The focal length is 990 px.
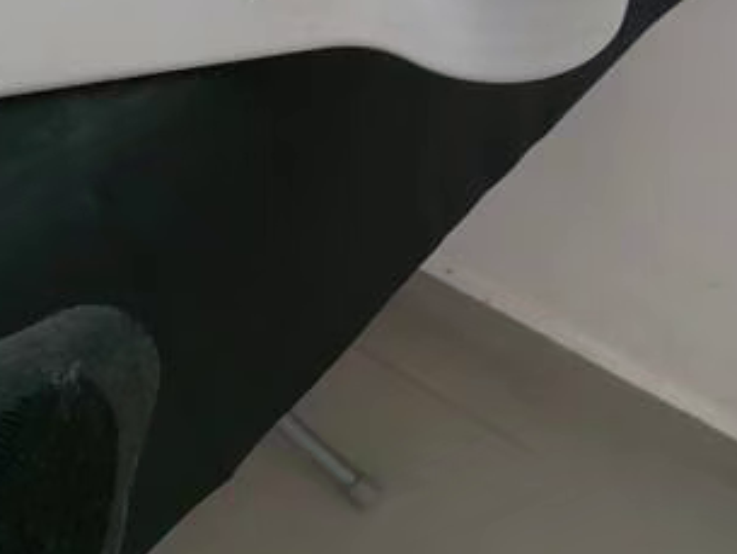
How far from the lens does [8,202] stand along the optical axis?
197 millimetres

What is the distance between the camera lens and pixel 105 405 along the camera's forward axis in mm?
85

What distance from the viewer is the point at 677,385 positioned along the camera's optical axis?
901 millimetres

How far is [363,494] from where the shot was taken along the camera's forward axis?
2.948ft

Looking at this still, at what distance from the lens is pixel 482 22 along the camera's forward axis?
0.197 m

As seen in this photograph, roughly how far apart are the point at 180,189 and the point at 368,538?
27.99 inches

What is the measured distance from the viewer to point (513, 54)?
0.204m

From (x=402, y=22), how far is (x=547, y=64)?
32mm

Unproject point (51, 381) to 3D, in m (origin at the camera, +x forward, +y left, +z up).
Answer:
(0.079, 0.025, -0.008)

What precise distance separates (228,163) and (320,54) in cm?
3.2

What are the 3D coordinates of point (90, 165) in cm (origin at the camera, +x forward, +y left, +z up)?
(20.2, 5.7, 2.3)

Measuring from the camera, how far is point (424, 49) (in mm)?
207

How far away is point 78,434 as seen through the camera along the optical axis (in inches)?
3.18

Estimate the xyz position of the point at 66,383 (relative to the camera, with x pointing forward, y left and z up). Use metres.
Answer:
(0.080, 0.024, -0.008)

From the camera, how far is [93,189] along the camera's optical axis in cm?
20.1
